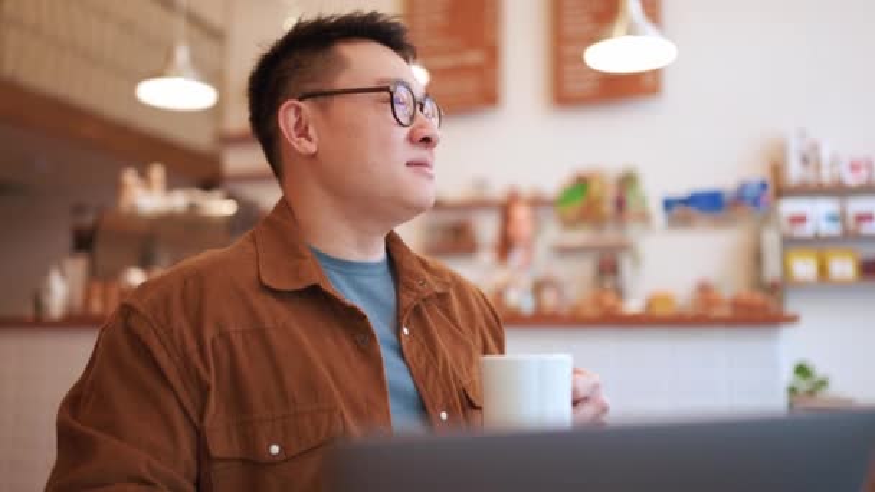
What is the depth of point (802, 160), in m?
4.621
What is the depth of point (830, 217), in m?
4.543
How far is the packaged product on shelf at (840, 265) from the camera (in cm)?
443.8
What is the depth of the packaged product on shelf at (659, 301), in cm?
406.6
